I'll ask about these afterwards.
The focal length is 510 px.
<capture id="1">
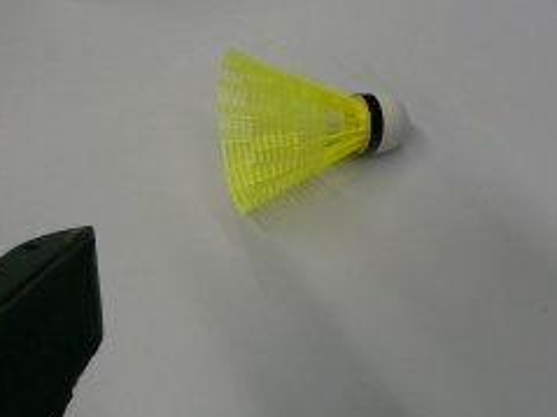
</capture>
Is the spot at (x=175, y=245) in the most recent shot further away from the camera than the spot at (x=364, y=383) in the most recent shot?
yes
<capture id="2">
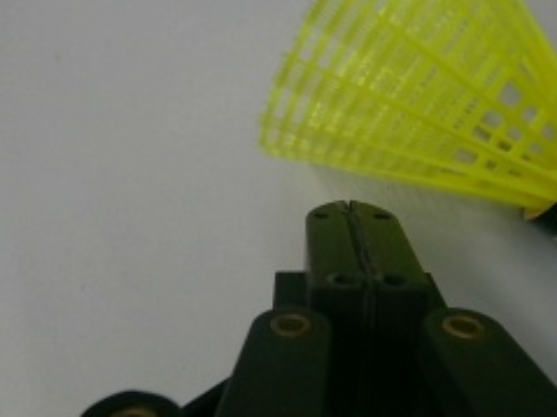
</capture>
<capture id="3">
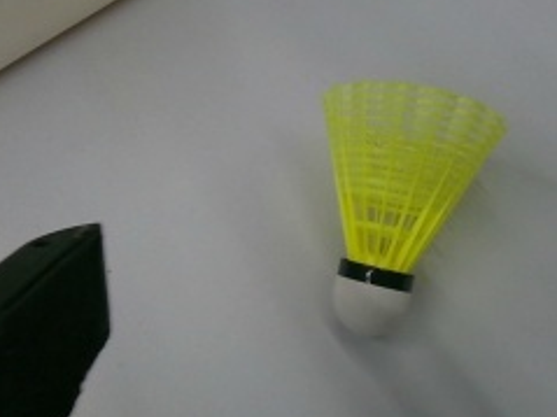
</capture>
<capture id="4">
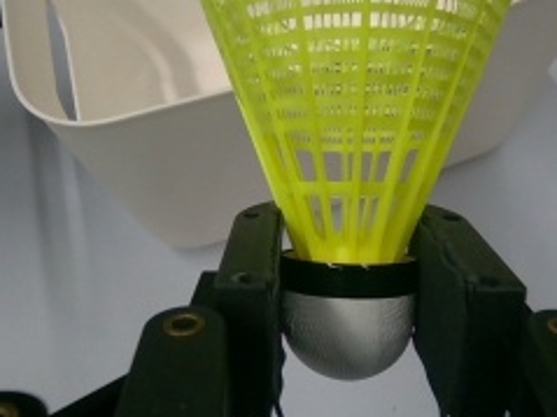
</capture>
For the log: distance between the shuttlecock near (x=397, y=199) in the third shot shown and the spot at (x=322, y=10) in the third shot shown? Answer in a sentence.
The distance from the shuttlecock near (x=397, y=199) in the third shot shown to the spot at (x=322, y=10) in the third shot shown is 12.4 cm.
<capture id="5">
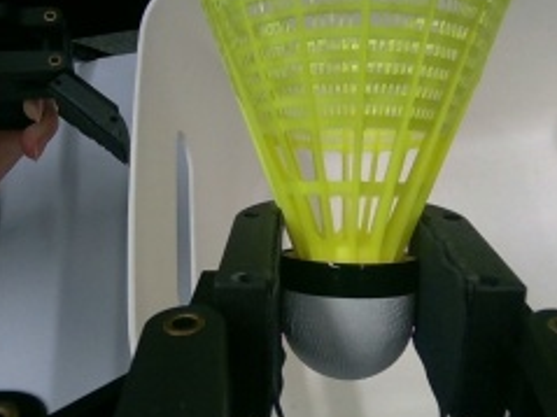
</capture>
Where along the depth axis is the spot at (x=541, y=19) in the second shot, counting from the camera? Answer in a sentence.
The camera is separated from the spot at (x=541, y=19) in the second shot by 13.2 cm.
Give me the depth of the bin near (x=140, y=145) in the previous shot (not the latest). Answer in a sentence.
The bin near (x=140, y=145) in the previous shot (not the latest) has a depth from the camera of 19.8 cm.
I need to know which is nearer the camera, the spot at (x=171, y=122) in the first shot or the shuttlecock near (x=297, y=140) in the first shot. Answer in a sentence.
Looking at the spot at (x=171, y=122) in the first shot and the shuttlecock near (x=297, y=140) in the first shot, the camera sits closer to the shuttlecock near (x=297, y=140) in the first shot.
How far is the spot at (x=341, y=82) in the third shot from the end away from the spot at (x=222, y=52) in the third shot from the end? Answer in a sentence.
The 3D distance between the spot at (x=341, y=82) in the third shot from the end and the spot at (x=222, y=52) in the third shot from the end comes to 6.1 cm.
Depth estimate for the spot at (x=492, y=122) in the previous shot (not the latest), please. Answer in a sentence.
In camera coordinates, the spot at (x=492, y=122) in the previous shot (not the latest) has a depth of 27.9 cm.
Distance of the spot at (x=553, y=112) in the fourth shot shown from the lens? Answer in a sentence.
From where the picture was taken, the spot at (x=553, y=112) in the fourth shot shown is about 33.7 cm away.
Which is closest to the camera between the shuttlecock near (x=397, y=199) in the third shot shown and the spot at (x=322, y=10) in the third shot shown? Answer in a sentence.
Measured from the camera, the closer of the shuttlecock near (x=397, y=199) in the third shot shown and the spot at (x=322, y=10) in the third shot shown is the shuttlecock near (x=397, y=199) in the third shot shown.
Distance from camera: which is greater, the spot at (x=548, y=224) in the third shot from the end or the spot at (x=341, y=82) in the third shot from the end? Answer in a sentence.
Given the spot at (x=548, y=224) in the third shot from the end and the spot at (x=341, y=82) in the third shot from the end, the farther one from the lens is the spot at (x=341, y=82) in the third shot from the end.
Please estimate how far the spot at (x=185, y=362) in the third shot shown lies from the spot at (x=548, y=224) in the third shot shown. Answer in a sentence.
The direct distance between the spot at (x=185, y=362) in the third shot shown and the spot at (x=548, y=224) in the third shot shown works out to 14.7 cm.
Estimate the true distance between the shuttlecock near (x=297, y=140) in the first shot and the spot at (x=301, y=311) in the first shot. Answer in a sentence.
The distance separating the shuttlecock near (x=297, y=140) in the first shot and the spot at (x=301, y=311) in the first shot is roughly 6.6 cm.
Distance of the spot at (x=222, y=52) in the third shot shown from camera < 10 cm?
no
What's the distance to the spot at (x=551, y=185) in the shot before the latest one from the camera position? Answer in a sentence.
In camera coordinates, the spot at (x=551, y=185) in the shot before the latest one has a depth of 31.5 cm.
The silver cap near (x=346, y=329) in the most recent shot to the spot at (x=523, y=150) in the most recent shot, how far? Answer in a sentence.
The estimated distance from the spot at (x=523, y=150) in the most recent shot to the silver cap near (x=346, y=329) in the most recent shot is 26.5 cm.
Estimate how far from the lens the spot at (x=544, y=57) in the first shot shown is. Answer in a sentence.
The spot at (x=544, y=57) in the first shot shown sits 25.4 cm from the camera.
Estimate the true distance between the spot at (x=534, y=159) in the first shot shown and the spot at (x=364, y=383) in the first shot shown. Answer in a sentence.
The spot at (x=534, y=159) in the first shot shown and the spot at (x=364, y=383) in the first shot shown sit about 12.5 cm from each other.
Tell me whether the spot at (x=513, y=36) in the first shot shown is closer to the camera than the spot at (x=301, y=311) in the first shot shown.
no
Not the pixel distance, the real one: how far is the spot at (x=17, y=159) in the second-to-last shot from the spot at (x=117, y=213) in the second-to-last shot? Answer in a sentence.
A straight line from the spot at (x=17, y=159) in the second-to-last shot to the spot at (x=117, y=213) in the second-to-last shot would be 8.9 cm long.
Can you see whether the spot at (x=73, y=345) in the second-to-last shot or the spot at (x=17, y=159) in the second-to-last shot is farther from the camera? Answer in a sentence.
As for the spot at (x=73, y=345) in the second-to-last shot and the spot at (x=17, y=159) in the second-to-last shot, the farther away is the spot at (x=17, y=159) in the second-to-last shot.
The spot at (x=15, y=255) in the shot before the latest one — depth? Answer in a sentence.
In camera coordinates, the spot at (x=15, y=255) in the shot before the latest one has a depth of 32.8 cm.
